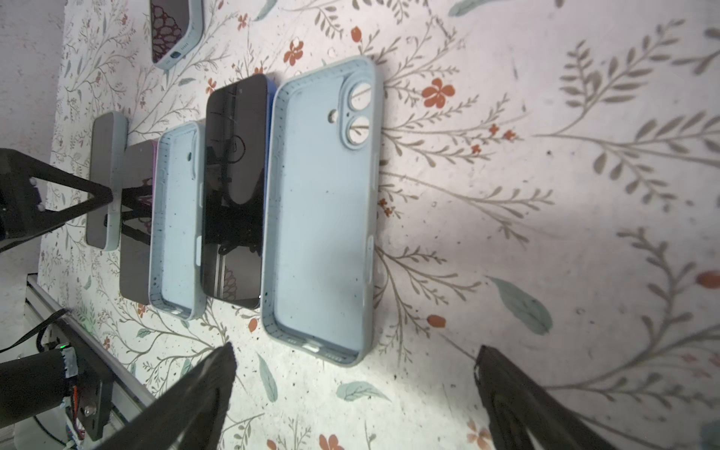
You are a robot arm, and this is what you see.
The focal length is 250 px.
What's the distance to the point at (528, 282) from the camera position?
100 millimetres
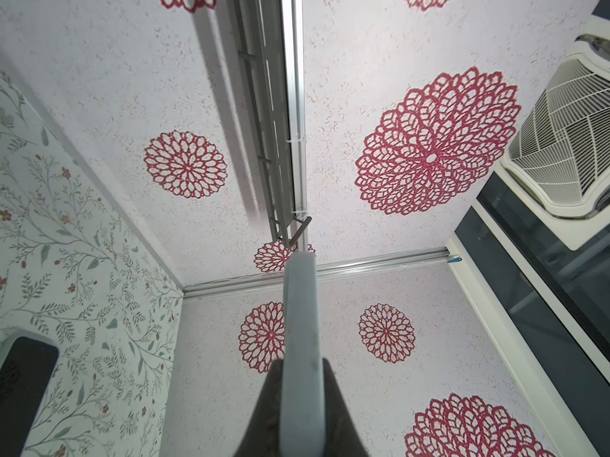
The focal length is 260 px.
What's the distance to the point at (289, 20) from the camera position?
371 millimetres
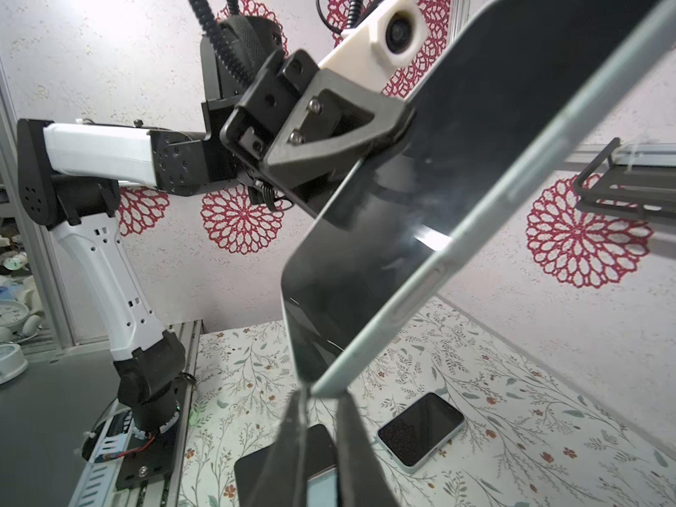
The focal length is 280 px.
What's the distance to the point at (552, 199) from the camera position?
628 millimetres
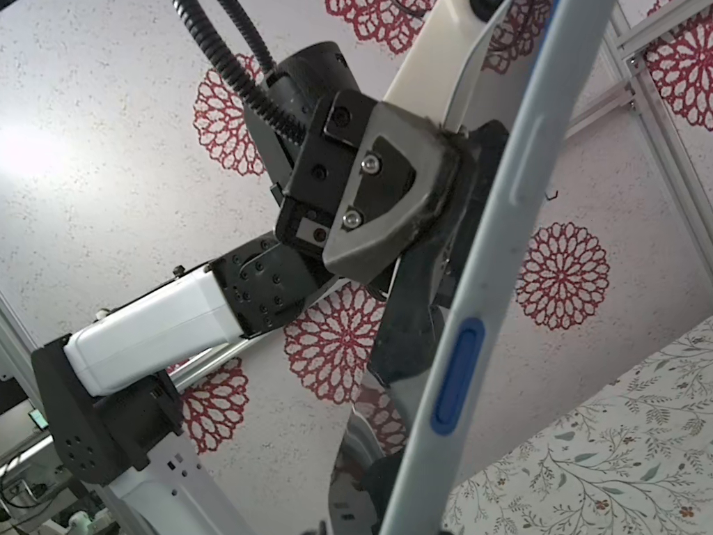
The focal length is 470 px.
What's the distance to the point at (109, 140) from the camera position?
740 millimetres
